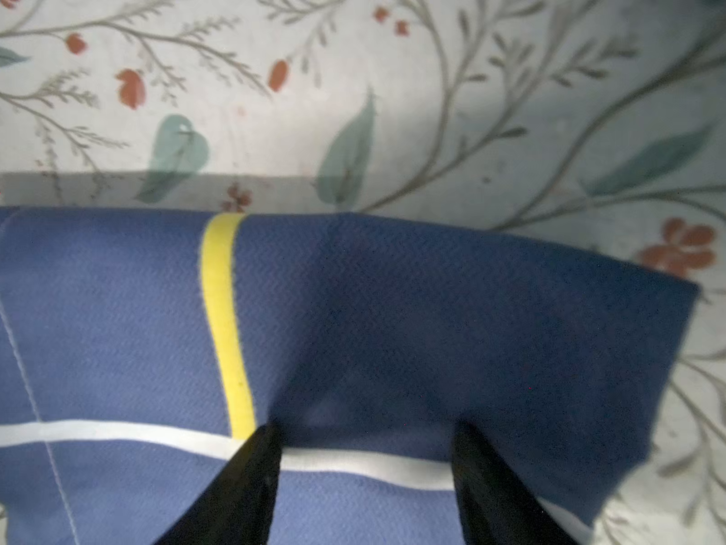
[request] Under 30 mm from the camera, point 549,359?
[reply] No.
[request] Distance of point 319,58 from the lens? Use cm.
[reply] About 8.9 cm.
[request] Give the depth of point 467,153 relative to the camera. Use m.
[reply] About 0.084 m from the camera.
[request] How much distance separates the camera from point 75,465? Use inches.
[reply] I'd estimate 4.3 in.
